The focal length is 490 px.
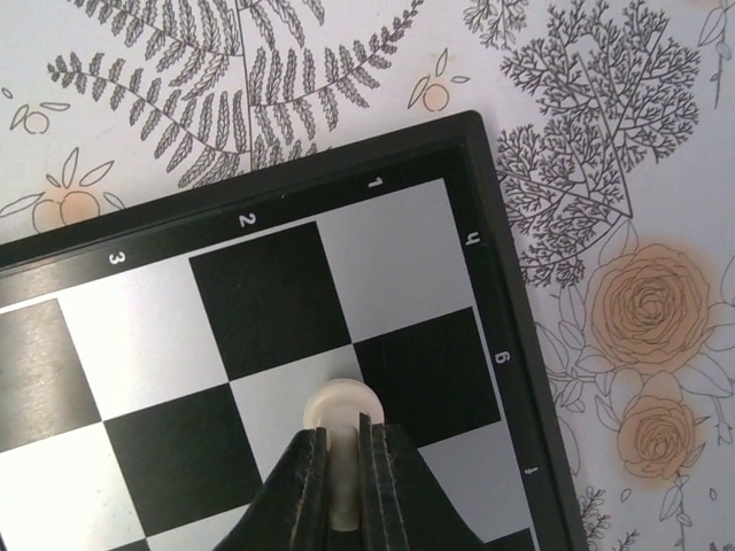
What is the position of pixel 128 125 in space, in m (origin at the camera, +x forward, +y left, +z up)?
(0.125, 0.062, 0.039)

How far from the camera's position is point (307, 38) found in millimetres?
130

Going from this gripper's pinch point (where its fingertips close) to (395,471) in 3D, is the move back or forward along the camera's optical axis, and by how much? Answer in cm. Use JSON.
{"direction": "back", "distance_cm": 2.2}

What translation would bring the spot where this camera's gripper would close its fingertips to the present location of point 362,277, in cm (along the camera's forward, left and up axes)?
(2.7, -0.2, 3.4)

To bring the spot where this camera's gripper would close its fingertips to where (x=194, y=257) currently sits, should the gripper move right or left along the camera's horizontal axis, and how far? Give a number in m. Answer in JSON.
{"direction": "left", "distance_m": 0.038}

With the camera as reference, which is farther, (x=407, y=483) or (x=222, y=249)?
(x=222, y=249)

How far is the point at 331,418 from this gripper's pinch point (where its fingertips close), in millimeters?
14

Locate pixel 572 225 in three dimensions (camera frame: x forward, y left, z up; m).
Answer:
(0.146, -0.060, 0.014)

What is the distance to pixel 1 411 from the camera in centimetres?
11.1

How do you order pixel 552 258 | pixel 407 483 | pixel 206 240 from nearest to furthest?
pixel 407 483 < pixel 206 240 < pixel 552 258

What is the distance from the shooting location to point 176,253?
114 millimetres

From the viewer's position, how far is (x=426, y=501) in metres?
0.06

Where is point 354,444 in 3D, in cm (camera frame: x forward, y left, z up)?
(10.0, 0.3, -3.5)

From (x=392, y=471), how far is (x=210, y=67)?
0.358 feet

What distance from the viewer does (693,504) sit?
0.529 ft

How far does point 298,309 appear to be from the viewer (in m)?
0.12

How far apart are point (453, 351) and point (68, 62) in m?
0.12

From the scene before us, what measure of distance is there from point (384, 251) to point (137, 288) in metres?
0.06

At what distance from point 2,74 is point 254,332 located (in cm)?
9.2

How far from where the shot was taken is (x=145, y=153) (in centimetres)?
12.6

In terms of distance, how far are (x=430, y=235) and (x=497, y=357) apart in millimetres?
36

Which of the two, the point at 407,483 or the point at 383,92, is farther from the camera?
the point at 383,92

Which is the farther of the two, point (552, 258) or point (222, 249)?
point (552, 258)

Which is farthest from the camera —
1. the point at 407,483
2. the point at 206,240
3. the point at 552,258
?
the point at 552,258

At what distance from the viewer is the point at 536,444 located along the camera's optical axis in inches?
5.22

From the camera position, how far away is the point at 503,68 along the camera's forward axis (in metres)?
0.14

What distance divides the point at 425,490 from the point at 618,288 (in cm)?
11.0
